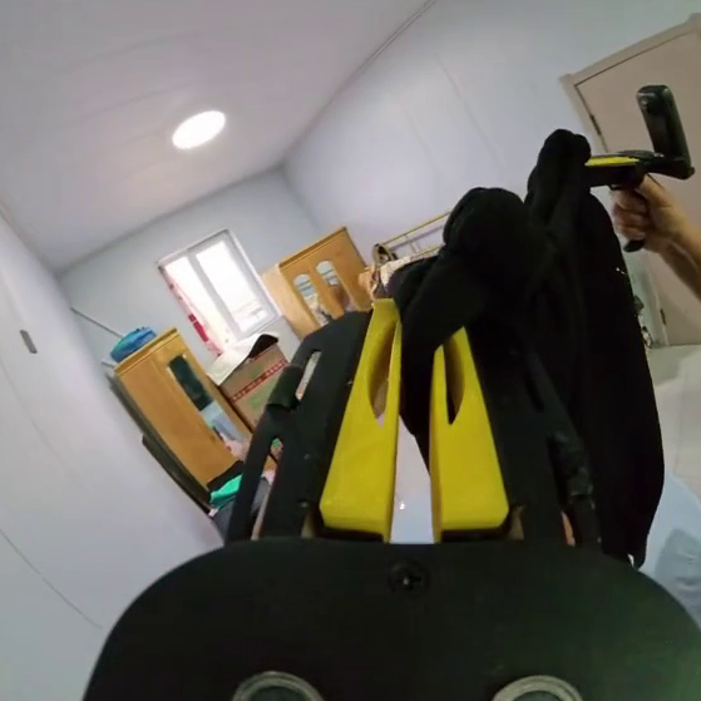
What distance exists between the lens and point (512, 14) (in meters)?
1.532

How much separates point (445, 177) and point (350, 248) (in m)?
1.524

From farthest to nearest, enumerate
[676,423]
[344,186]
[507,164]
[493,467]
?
[344,186] > [507,164] > [676,423] > [493,467]

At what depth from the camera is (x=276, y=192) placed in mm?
4193

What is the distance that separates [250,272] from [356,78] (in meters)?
2.403

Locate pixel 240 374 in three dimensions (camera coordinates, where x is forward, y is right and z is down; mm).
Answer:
(3215, -1010, 229)

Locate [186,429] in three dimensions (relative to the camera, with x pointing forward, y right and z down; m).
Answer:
(2.830, -1.379, 0.674)

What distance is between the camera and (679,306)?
1.824m

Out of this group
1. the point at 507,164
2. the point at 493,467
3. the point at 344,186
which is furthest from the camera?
the point at 344,186

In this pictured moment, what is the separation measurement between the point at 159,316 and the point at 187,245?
0.850 meters

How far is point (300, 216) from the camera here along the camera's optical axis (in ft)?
14.147

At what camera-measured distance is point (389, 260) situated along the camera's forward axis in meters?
3.552

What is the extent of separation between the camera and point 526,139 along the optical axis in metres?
2.062

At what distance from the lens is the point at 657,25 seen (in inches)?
37.02

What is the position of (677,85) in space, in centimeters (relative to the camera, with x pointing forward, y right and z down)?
(107.9, 186.2, -151.1)

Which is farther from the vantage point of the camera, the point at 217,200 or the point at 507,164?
the point at 217,200

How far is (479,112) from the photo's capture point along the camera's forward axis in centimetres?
218.0

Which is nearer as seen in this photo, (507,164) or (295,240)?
(507,164)

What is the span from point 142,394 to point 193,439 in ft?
1.825

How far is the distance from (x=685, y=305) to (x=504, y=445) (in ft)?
9.524

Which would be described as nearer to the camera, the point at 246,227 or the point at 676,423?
the point at 676,423

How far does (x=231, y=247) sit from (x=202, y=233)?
374 millimetres

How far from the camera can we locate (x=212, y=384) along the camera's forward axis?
3.093 m
